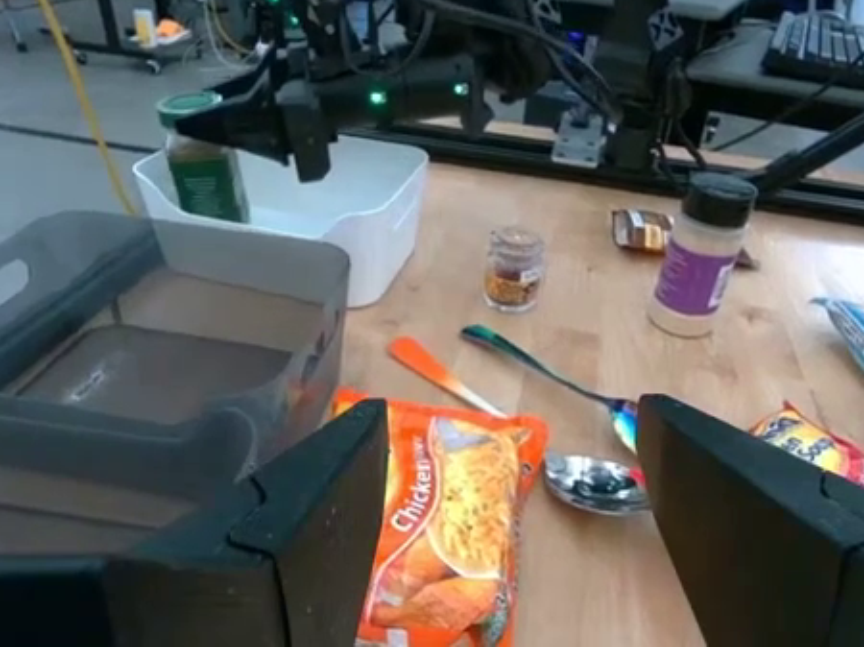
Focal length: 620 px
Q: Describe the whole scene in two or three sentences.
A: A wooden tabletop holds an orange packet with the word "Chicken" on it, spoons, a small glass jar, a bottle with a purple label and some other packets. On the left are a grey bin and a white bin, and a black robot arm is holding a green-lidded container at the white one. Dark gripper fingers fill the bottom corners, and a keyboard and other equipment can be seen in the background.
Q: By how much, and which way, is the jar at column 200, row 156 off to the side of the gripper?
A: left: 18.7 cm
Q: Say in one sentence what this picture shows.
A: A robot's gripper is poised over a wooden table of food packets, spoons and seasoning containers, while another robot arm holds a green-lidded container over a white bin.
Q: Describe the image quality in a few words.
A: Brightly lit but slightly soft and grainy.
